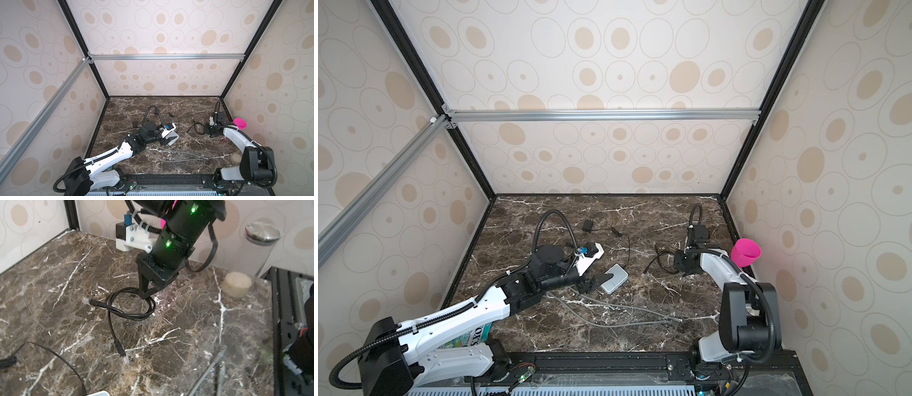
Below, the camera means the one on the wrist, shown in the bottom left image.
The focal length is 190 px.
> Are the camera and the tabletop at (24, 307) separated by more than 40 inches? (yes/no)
No.
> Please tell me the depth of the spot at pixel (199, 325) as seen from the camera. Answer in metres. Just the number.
0.442
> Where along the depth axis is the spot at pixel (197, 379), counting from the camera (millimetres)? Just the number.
352
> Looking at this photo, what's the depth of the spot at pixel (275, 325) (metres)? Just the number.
0.469
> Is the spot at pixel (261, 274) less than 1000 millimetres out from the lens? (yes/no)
Yes.
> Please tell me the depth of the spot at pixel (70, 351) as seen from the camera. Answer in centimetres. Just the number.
35.5
